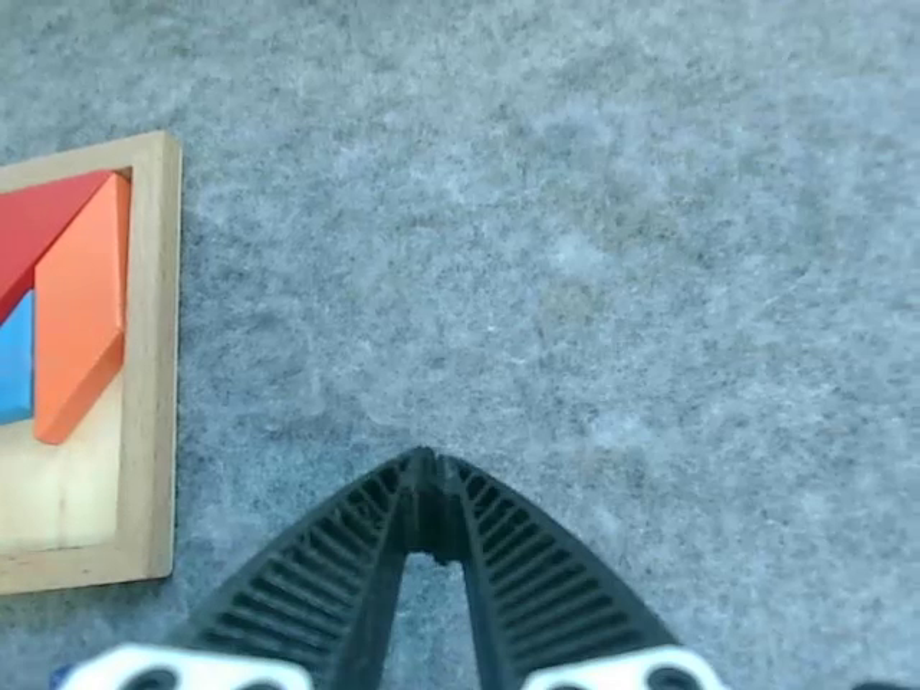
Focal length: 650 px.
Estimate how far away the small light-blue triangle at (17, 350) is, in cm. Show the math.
True span ≈ 3.1 cm
Edge pixels: (17, 305), (17, 420)
Span in the image = 420 - 305 = 115 px
Distance = focal length * true span / span in the image = 650 * 3.1 / 115 = 17.5 cm
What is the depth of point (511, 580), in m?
0.093
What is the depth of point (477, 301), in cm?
15.8
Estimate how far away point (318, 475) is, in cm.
15.3
